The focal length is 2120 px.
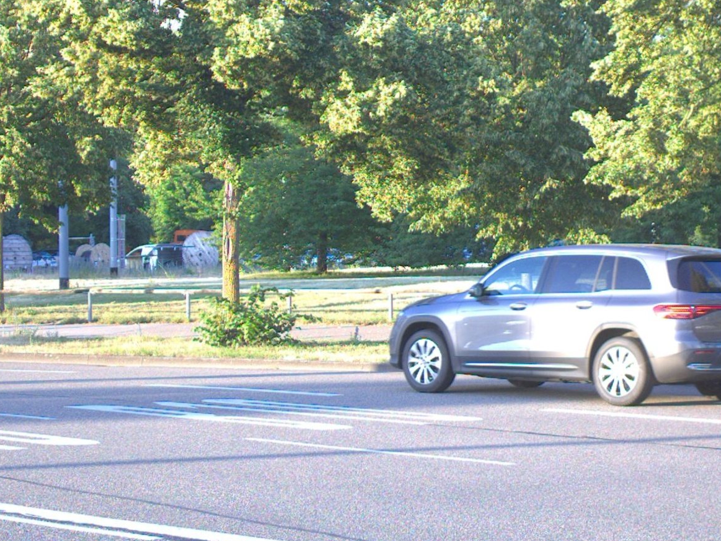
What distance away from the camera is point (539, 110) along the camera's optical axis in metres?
40.5

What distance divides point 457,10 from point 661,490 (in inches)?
1026

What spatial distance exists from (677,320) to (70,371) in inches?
387

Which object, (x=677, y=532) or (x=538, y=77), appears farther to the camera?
(x=538, y=77)

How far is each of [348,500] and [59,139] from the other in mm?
33529

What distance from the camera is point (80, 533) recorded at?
11.5 m

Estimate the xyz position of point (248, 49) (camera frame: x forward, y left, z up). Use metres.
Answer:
(31.44, 1.66, 3.25)

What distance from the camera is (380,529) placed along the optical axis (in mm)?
11736

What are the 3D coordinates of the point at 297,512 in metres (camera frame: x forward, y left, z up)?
(12.51, 0.37, -1.41)

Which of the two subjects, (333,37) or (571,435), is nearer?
(571,435)

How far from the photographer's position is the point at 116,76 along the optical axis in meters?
34.5

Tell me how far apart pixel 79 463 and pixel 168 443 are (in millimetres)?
1730

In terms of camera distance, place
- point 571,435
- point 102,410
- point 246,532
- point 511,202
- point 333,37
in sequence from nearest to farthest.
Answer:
1. point 246,532
2. point 571,435
3. point 102,410
4. point 333,37
5. point 511,202

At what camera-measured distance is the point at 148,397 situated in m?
22.8

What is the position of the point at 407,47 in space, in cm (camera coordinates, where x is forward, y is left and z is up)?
(3219, -72, 336)

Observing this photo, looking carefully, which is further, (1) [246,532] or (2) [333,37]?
(2) [333,37]

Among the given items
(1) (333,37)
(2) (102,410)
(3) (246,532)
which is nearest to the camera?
(3) (246,532)

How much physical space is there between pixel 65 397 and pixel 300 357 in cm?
754

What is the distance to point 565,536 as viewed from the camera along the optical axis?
11.5 metres

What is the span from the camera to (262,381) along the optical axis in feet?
83.3

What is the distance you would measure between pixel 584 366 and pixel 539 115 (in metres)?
18.9

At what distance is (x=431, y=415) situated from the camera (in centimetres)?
2034

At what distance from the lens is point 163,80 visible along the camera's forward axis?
110 feet
